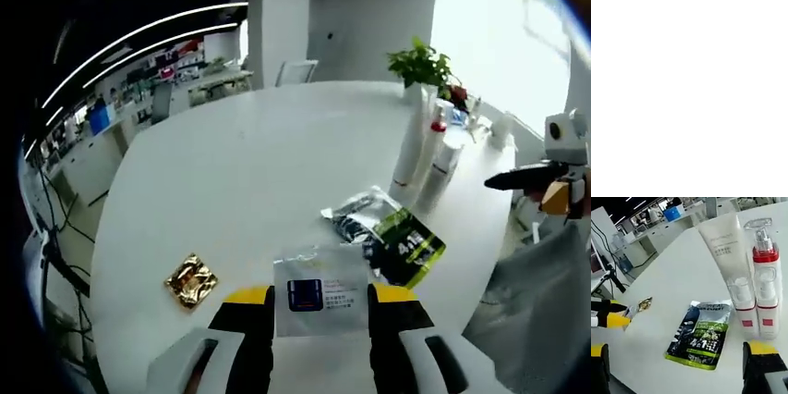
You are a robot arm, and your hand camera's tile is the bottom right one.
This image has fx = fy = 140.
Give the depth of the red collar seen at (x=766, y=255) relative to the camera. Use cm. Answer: The depth is 15.7 cm.
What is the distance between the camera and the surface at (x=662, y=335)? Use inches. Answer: It's 12.7 in away.
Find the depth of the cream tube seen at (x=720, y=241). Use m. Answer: It's roughly 0.180 m from the lens.
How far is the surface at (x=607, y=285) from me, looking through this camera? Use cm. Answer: The camera is 187.4 cm from the surface at (x=607, y=285).
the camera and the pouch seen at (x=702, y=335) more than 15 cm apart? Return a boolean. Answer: True
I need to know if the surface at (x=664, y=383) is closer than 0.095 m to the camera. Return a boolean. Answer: False
